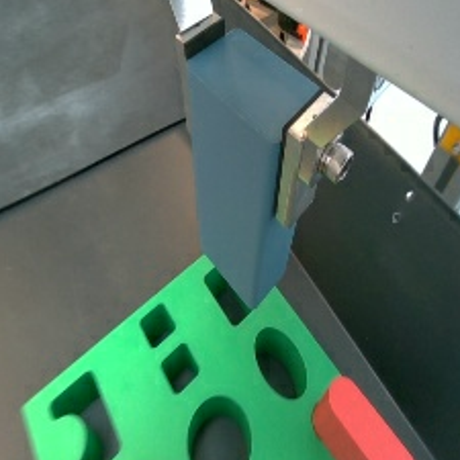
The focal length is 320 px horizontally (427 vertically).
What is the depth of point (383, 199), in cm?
29.9
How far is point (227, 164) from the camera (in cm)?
13.6
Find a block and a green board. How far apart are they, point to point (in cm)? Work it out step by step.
Block: at (244, 99), depth: about 11.8 cm
Green board: at (193, 356), depth: about 29.2 cm
Gap across the image: about 13.4 cm
Depth gap = 29.2 - 11.8 = 17.4 cm
Straight-line distance = sqrt(gap across the image^2 + depth gap^2) = sqrt(13.4^2 + 17.4^2) = 22.0 cm
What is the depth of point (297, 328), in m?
0.30
